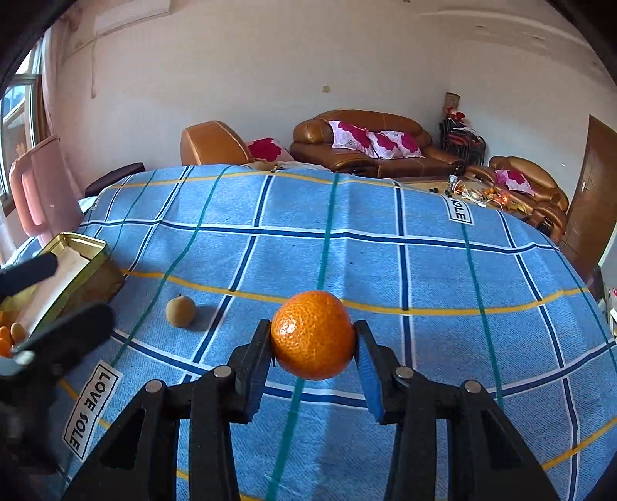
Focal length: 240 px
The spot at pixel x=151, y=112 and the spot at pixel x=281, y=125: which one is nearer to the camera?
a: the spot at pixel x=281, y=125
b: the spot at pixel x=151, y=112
b
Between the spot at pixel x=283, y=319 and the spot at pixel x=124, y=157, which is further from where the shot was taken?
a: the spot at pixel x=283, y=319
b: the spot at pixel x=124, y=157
b
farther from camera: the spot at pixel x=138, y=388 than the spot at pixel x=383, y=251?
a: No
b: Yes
a
